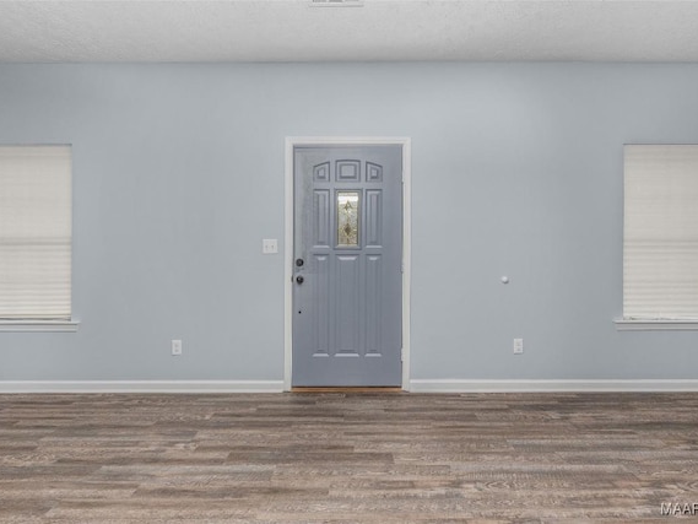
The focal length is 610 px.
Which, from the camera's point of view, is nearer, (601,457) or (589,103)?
(601,457)

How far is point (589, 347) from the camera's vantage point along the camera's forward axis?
190 inches

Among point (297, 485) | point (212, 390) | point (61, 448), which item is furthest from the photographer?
point (212, 390)

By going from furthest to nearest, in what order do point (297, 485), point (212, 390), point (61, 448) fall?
point (212, 390), point (61, 448), point (297, 485)

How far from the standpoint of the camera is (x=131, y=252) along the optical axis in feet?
15.9

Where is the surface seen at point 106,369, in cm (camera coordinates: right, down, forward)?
(-193, 86, 484)

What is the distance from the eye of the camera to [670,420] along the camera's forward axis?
13.1 feet

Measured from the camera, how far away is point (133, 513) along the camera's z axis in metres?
2.56

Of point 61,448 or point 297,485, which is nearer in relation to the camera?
point 297,485

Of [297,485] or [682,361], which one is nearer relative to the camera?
[297,485]

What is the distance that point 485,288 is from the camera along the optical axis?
4.84 m

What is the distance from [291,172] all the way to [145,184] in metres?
1.16

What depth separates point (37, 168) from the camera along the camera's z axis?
16.0ft

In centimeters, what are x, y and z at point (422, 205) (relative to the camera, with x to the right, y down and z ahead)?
(58, -45, 484)

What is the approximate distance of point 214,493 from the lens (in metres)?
2.76

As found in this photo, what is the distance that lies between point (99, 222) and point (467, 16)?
3.16 m

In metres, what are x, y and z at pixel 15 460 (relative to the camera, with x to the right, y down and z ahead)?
(-1.76, 1.05, 3.21)

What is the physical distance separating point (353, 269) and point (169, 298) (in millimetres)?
1486

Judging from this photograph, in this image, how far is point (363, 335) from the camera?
16.0 feet

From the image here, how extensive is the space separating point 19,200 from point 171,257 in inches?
51.3

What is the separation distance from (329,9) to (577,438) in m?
3.01

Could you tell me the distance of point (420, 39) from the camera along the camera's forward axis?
14.3 ft

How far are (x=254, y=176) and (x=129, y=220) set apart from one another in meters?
1.06
